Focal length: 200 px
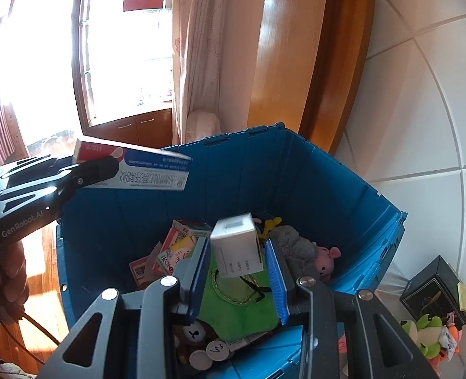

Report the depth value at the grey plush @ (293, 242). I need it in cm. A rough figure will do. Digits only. 43
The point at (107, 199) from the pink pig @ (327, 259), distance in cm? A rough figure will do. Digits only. 51
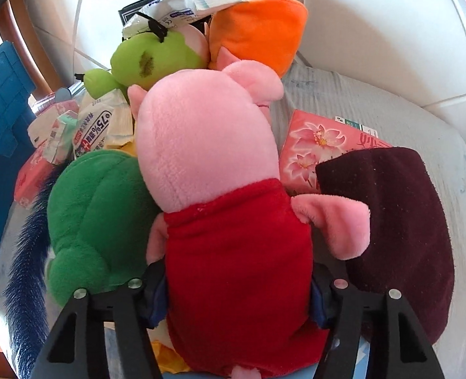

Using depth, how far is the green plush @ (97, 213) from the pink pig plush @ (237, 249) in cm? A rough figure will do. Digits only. 7
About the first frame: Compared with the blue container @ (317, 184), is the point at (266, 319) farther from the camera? no
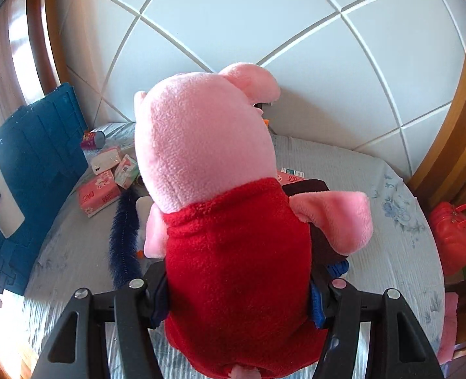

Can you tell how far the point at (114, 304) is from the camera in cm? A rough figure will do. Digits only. 6
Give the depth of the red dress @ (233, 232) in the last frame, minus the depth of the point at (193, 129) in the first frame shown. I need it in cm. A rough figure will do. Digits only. -116
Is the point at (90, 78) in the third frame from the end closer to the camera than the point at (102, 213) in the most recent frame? no
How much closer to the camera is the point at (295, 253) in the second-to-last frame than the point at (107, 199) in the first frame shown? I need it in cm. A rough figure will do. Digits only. 25
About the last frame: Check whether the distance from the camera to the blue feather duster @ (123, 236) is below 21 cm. no
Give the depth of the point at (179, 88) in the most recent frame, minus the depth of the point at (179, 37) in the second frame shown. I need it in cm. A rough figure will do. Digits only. -5
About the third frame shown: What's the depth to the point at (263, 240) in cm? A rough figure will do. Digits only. 8
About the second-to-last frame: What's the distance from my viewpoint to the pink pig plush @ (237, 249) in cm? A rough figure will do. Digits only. 8
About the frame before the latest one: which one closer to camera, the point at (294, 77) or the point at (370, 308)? point at (370, 308)
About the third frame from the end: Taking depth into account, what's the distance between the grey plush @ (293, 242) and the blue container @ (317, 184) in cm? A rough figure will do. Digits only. 17
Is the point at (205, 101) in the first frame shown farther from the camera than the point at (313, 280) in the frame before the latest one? yes
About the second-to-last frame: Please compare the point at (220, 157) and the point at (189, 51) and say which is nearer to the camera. point at (220, 157)
